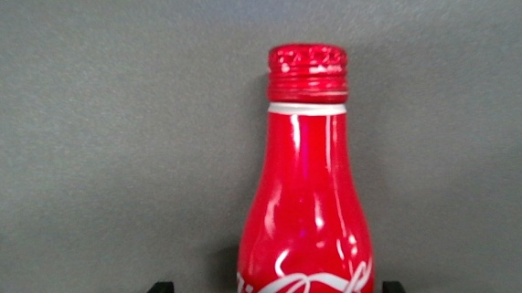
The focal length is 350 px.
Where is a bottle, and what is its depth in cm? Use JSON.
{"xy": [305, 263], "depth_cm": 10.6}
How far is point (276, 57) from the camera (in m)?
0.113
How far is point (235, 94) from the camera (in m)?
0.147
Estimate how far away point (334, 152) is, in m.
0.114
